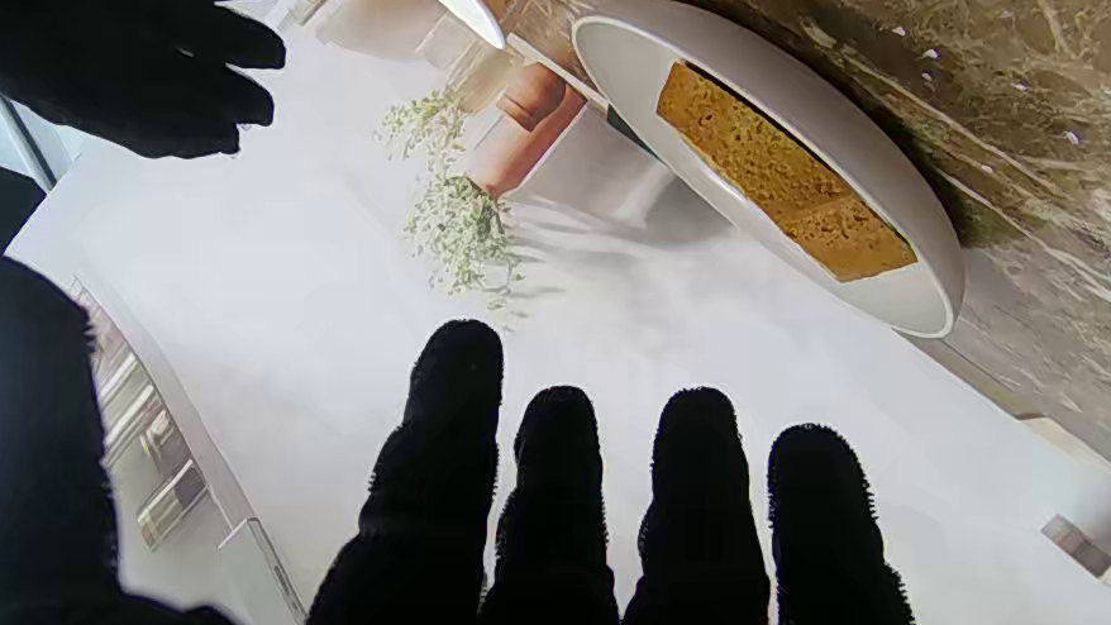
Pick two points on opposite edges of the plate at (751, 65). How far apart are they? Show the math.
Real size ≈ 19.9 cm
Edges: (599, 12), (961, 294)
Apparent size = √((961 - 599)² + (294 - 12)²) = 459 px
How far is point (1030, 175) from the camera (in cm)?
23.5
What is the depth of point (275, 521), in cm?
81.2
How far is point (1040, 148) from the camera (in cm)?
21.9
